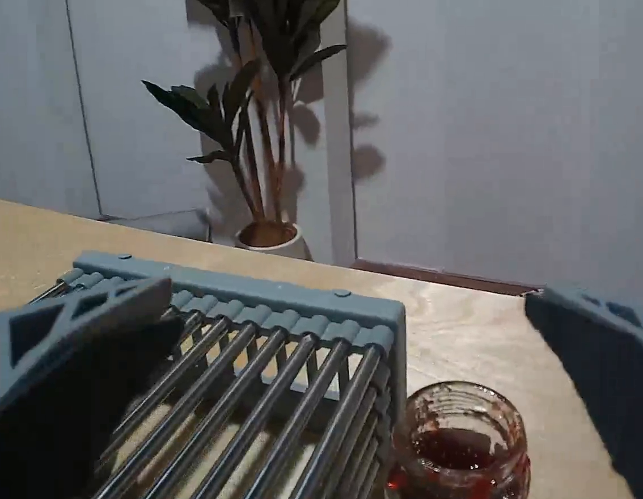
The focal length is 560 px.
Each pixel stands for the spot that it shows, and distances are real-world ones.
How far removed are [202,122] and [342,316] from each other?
55.54 inches

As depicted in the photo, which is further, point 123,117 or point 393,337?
point 123,117

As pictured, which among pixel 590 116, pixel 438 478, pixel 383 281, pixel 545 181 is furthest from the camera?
pixel 545 181

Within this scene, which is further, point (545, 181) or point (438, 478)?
point (545, 181)

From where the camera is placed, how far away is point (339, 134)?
1.78 m

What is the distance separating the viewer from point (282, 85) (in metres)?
1.61

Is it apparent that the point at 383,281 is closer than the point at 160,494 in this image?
No

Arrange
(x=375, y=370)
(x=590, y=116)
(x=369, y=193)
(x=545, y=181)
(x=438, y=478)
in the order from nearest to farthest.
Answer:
(x=438, y=478) → (x=375, y=370) → (x=590, y=116) → (x=545, y=181) → (x=369, y=193)

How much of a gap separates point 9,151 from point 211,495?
267.2 cm

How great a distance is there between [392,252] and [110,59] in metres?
1.38

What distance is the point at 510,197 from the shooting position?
171.0cm

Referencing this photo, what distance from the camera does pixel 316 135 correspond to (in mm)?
1703

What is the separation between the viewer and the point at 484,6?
1.48 meters

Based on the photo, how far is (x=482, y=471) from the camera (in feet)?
0.64

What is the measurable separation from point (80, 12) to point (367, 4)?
50.53 inches

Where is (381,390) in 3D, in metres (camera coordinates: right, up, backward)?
(0.028, -0.067, -0.272)

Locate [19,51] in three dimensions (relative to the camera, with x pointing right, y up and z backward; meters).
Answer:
(-1.266, 0.781, -2.148)

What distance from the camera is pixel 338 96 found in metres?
1.72

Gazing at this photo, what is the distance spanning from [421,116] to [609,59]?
2.050ft

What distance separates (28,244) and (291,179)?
125.5 cm

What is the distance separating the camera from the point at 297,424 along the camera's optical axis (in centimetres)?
23.6

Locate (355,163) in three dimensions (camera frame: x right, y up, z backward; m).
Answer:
(0.115, 0.282, -1.901)

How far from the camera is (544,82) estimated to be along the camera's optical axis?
1.50m
